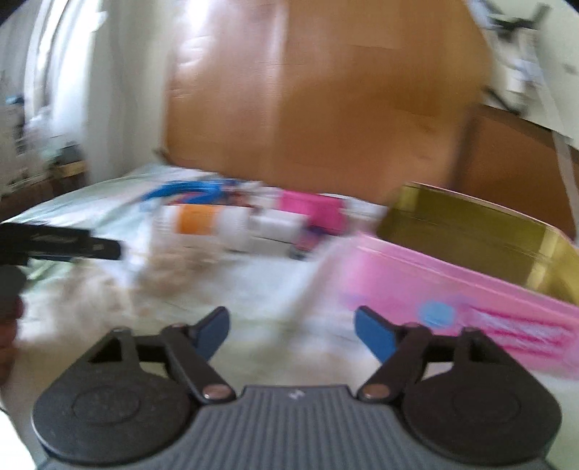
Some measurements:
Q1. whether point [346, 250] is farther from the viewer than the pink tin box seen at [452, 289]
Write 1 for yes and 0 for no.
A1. 1

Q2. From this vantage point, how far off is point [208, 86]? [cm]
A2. 53.1

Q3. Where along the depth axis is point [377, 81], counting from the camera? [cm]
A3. 41.0

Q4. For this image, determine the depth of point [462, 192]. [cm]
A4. 43.2

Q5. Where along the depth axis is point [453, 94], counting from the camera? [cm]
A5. 36.9

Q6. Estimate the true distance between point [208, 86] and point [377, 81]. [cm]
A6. 38.4

